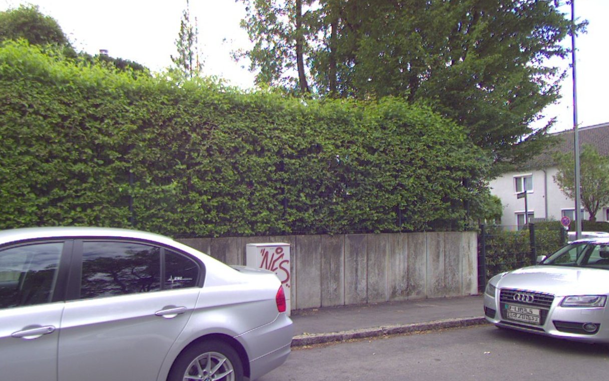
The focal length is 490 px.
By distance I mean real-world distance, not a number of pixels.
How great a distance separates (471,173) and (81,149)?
25.6ft

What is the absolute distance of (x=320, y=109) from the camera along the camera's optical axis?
888cm

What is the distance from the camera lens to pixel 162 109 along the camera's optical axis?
23.6 ft

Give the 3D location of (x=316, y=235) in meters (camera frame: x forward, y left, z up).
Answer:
(8.33, -0.19, -0.73)

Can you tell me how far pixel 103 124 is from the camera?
6.57m

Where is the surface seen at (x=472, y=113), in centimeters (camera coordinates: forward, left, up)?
(1185, -381, 169)

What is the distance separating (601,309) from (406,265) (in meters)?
3.71

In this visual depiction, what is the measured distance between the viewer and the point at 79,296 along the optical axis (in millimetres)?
4530

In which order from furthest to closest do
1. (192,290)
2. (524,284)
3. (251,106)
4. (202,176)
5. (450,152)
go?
(450,152)
(251,106)
(202,176)
(524,284)
(192,290)

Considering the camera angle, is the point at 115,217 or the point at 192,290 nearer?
the point at 192,290

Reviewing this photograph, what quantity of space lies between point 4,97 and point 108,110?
1.27m

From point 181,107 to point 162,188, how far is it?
49.0 inches

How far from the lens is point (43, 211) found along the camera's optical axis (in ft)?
19.7

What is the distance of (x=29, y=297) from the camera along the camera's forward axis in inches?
155

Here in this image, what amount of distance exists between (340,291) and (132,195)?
3.82m

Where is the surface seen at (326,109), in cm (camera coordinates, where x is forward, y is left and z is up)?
(898, -37, 137)

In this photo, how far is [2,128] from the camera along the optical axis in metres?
5.81

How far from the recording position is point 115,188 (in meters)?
6.51

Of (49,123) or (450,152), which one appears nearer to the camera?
(49,123)

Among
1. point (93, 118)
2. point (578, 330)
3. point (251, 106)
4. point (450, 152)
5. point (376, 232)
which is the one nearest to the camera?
point (578, 330)

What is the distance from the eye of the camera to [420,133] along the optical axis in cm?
1003

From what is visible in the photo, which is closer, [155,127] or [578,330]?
[578,330]

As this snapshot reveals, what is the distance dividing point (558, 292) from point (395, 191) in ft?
11.8
